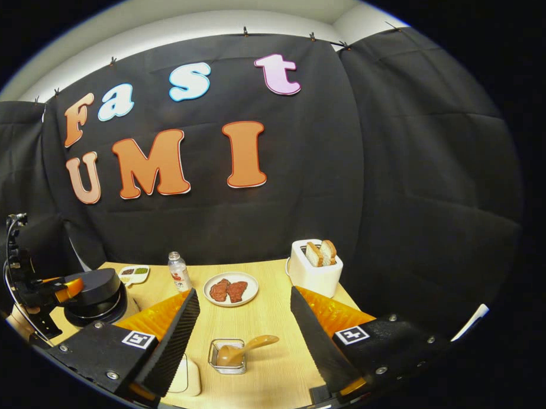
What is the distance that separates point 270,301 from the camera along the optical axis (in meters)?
0.557

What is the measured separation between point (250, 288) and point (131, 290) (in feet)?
1.668

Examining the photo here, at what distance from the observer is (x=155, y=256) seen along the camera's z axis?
78.9cm

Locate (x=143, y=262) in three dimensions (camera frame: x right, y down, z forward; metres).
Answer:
(-0.681, 0.363, 0.792)

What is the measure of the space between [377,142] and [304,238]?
62.1 centimetres

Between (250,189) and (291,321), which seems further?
(250,189)

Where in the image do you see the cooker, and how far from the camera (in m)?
(96, 292), 0.241 m

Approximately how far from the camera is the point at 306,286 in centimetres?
51.9

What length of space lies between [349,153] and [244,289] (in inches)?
30.99

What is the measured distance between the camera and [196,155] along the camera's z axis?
70.0cm

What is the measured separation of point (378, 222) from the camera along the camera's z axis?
2.577 ft

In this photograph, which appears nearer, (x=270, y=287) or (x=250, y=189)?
(x=270, y=287)

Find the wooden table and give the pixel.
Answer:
(274,368)

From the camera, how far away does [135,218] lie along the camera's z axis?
719 mm

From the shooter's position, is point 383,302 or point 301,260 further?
point 383,302

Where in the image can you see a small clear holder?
[227, 360]

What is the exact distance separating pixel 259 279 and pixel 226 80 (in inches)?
37.89

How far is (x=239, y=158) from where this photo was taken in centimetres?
73.7

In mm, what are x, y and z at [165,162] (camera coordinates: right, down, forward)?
(-439, -206, 677)

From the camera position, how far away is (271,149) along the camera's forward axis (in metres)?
0.748
